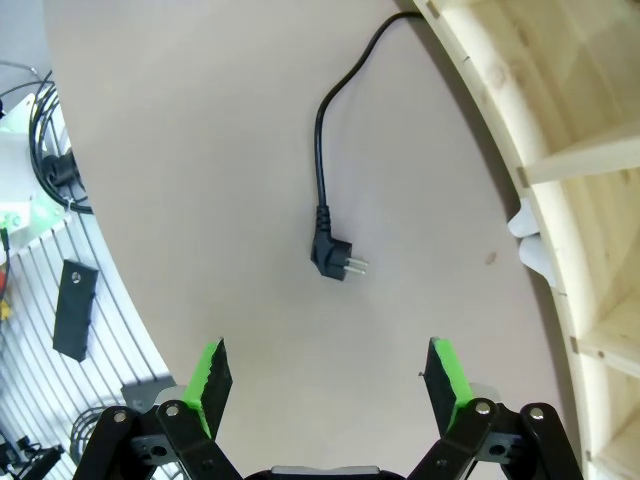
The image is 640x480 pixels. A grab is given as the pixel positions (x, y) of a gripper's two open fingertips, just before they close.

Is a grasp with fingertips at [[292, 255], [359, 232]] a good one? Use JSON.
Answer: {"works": true}

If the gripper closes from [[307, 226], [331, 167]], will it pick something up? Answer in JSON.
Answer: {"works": false, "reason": "slips"}

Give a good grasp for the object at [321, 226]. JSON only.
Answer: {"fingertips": [[302, 204], [337, 192]]}

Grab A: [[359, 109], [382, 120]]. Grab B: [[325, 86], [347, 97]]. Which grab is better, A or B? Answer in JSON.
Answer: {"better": "B", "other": "misses"}

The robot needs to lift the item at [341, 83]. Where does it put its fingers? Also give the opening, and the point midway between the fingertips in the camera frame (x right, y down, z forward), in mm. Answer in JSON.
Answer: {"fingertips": [[325, 83], [349, 98]], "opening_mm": 28, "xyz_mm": [16, -154, 332]}

